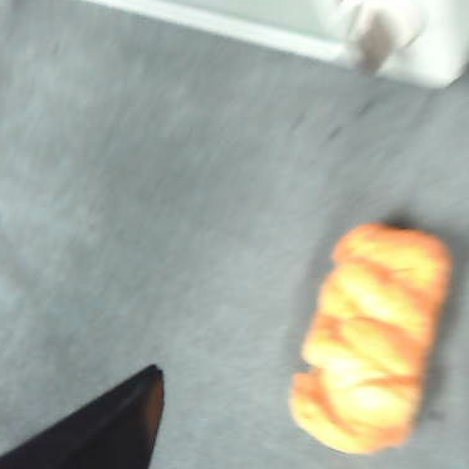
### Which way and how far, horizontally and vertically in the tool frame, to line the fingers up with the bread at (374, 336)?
1.0 in right, then 2.4 in down.

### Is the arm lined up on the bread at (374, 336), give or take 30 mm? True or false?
False.

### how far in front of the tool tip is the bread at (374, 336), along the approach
4.9 in.

